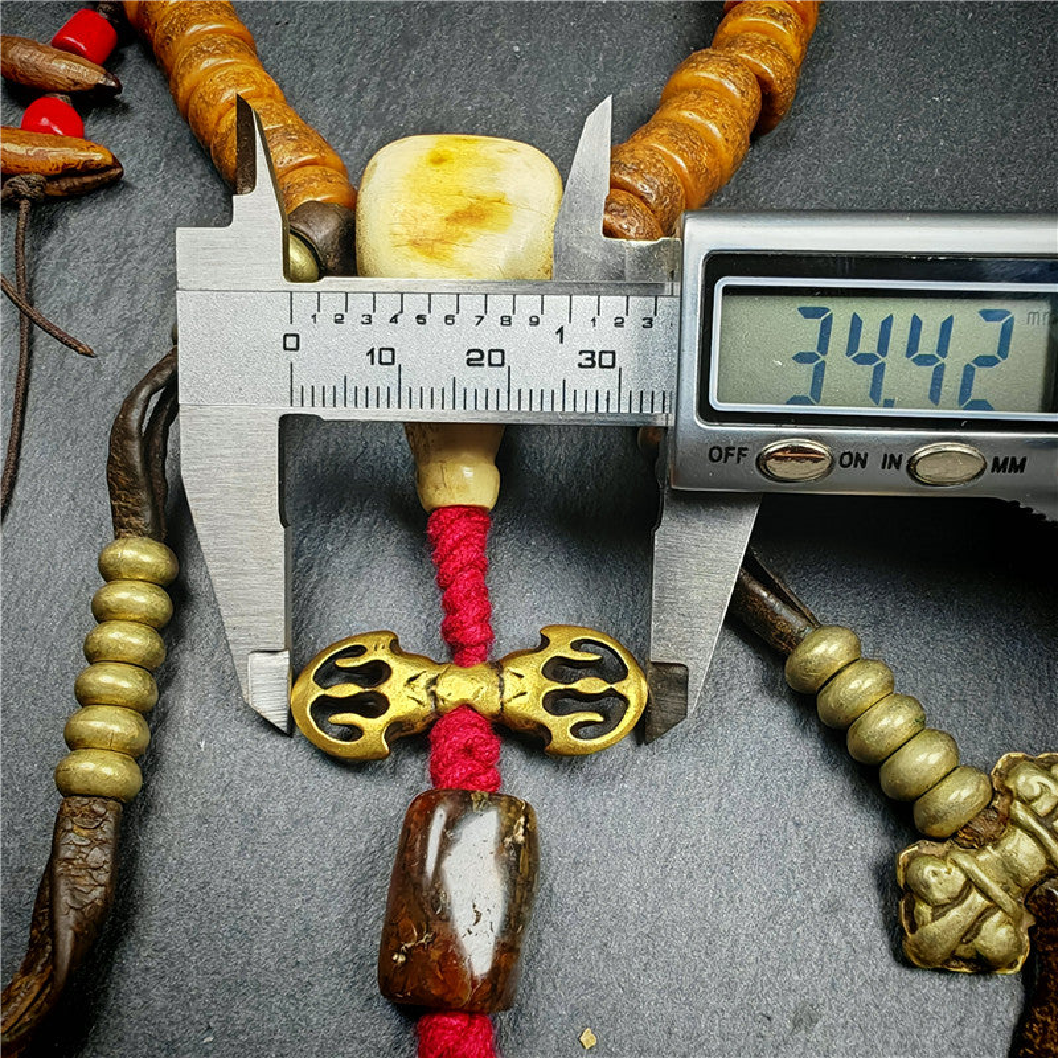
- Am I right that the brown amber bead at (460,901) is wider than 2.7 cm?
= no
- What's the minimum gripper opening that fits around the carved bone bead at (462,242), in centimeters?
= 2
- The brass figurine charm at (484,688) — how long is it, in centimeters?
= 3
- Figure out the length of the brown amber bead at (460,901). Answer in centimeters.
= 2
- how far is it the brown amber bead at (460,901) to the braided red cord at (463,725)
Answer in centimeters.
= 2
